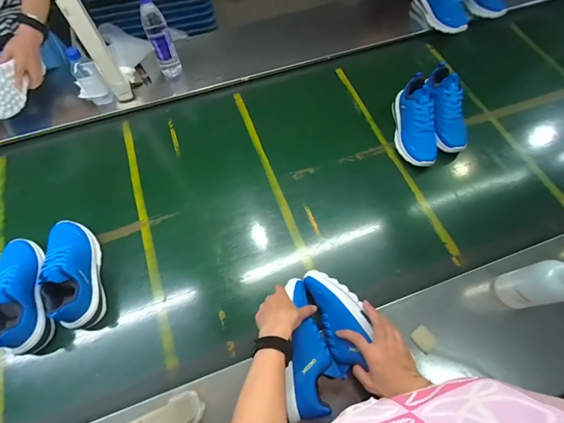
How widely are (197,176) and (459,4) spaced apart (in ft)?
4.39

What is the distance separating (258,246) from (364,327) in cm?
31.0

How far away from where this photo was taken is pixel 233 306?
27.04 inches

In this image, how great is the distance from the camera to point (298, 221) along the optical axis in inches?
30.53

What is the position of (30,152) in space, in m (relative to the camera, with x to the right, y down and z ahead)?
(-0.726, -0.172, 0.861)

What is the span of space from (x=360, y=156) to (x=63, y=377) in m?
0.90

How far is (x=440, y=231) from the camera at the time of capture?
786 mm

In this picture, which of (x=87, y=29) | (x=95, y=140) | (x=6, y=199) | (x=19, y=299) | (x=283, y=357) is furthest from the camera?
(x=95, y=140)

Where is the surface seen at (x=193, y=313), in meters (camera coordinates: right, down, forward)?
(-0.202, 0.234, 0.683)

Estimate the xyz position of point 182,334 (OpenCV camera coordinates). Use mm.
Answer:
(-221, 273, 662)

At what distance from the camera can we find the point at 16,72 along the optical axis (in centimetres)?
80.3

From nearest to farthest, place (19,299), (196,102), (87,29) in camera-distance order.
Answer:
(19,299), (87,29), (196,102)

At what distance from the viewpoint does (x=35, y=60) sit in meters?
0.84

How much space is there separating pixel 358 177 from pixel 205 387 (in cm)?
64.7

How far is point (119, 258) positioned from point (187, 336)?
0.26 m

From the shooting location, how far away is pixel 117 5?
1.73m

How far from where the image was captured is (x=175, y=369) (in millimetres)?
626

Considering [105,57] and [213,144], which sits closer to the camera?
[105,57]

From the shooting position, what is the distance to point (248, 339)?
66.1cm

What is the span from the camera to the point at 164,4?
5.834 feet

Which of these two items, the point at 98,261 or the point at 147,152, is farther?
the point at 147,152

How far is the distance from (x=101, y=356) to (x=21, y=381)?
0.526 ft

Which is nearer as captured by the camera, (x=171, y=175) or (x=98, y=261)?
(x=98, y=261)
